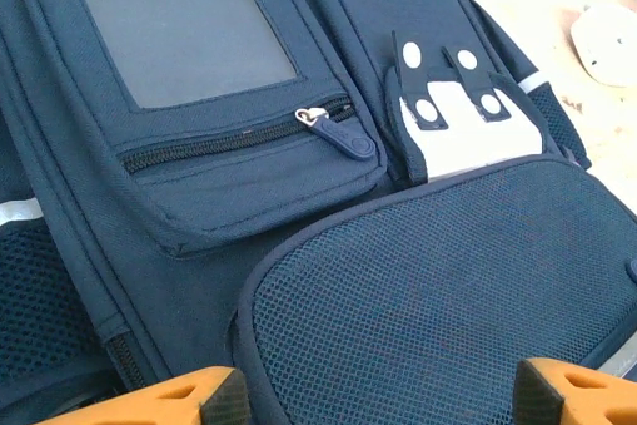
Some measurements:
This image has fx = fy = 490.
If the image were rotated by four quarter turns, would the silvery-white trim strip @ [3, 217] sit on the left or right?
Left.
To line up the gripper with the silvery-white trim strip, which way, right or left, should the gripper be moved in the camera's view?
Left.
